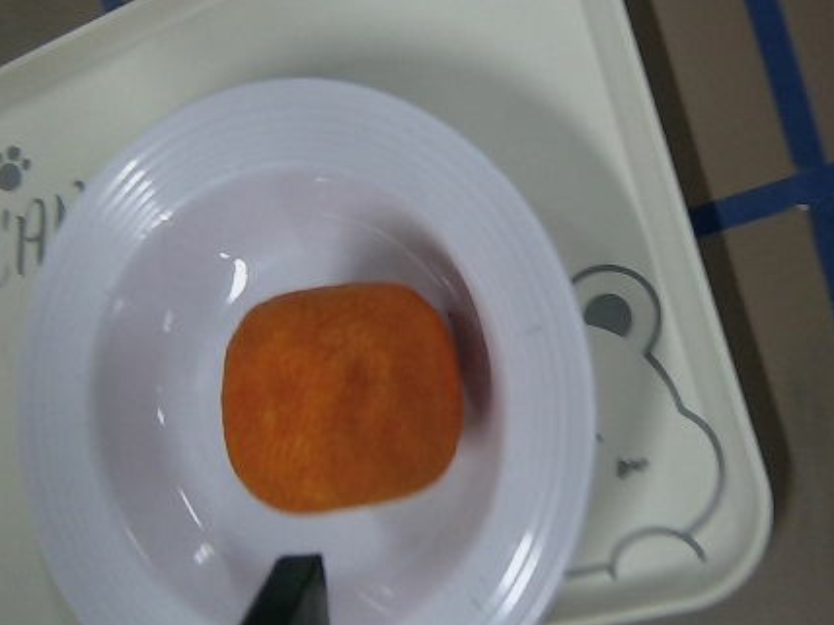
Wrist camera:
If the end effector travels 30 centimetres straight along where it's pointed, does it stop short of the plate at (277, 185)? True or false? false
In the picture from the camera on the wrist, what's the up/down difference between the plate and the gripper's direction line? Viewed through the wrist-mounted camera, the plate is displaced vertically from the gripper's boresight by 6.0 centimetres up.
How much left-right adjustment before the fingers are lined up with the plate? Centering the tool tip on the plate calls for a sideways translation of 10.1 centimetres left.
